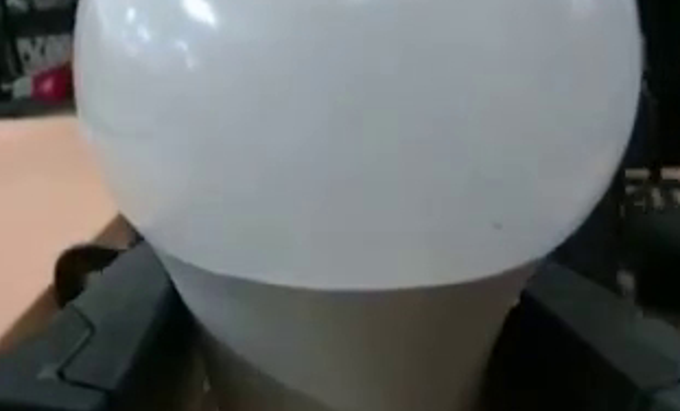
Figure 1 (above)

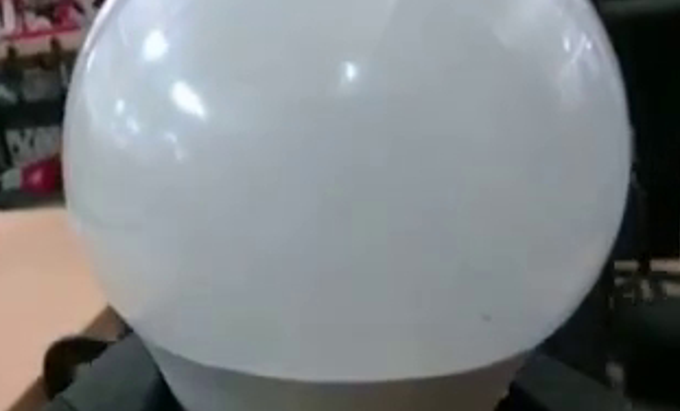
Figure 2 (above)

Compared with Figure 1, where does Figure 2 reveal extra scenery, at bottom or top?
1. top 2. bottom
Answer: 1.
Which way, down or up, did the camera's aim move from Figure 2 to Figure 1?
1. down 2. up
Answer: 1.
